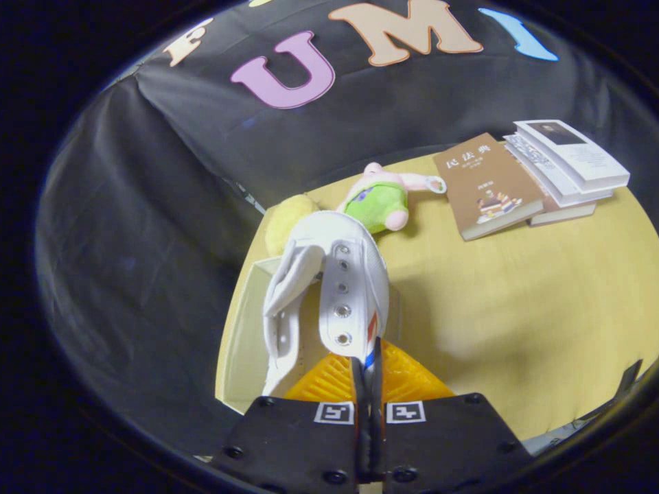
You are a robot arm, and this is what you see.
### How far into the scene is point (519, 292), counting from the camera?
9.8in.

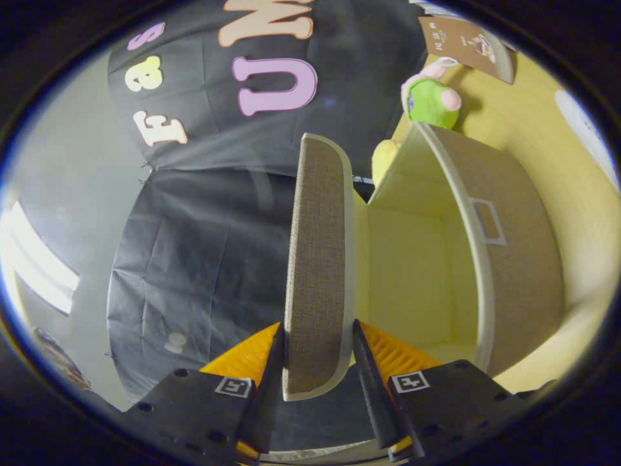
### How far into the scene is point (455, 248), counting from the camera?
11.6in.

